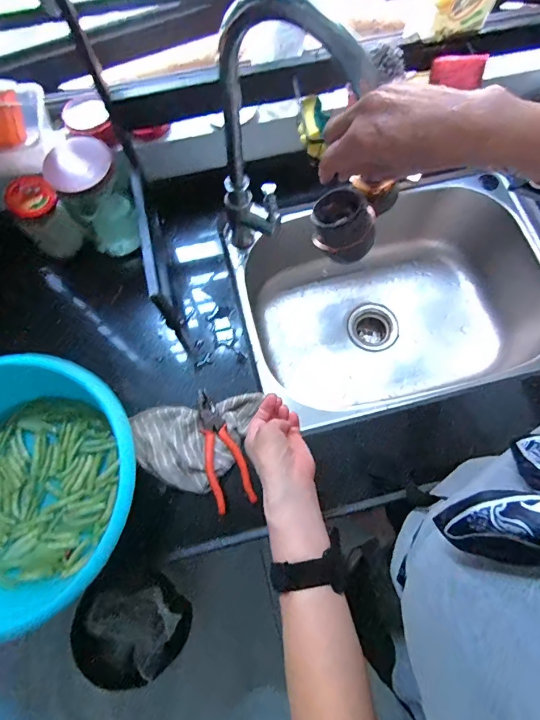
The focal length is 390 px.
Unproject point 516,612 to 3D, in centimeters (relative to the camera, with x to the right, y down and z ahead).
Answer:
(11.4, 11.7, 18.1)

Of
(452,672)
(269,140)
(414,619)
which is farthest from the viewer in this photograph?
(269,140)

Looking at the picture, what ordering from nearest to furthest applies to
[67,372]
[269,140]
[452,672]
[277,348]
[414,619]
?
[452,672] → [414,619] → [67,372] → [269,140] → [277,348]

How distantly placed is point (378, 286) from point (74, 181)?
625 mm

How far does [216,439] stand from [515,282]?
0.736 m

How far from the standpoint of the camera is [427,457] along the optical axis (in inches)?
22.93

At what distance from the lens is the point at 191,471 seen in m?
0.556

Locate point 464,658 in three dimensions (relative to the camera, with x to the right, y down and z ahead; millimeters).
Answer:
(96, 147, 192)

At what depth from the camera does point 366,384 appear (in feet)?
2.699

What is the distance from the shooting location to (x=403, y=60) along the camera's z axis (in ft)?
1.673

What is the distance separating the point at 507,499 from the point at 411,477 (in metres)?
0.404

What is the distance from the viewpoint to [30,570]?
51.4 cm

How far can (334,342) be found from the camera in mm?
858

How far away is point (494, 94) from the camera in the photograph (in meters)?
0.274

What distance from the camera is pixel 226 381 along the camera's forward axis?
0.630m

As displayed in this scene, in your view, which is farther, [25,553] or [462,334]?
[462,334]

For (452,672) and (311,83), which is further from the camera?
(311,83)

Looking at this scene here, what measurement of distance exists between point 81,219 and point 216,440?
40.0 cm

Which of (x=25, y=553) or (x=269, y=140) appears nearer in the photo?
(x=25, y=553)

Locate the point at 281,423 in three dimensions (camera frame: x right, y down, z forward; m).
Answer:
(0.013, 0.073, 0.448)

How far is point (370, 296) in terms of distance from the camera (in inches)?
34.78

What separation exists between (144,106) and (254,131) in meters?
0.182

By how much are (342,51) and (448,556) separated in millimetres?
391
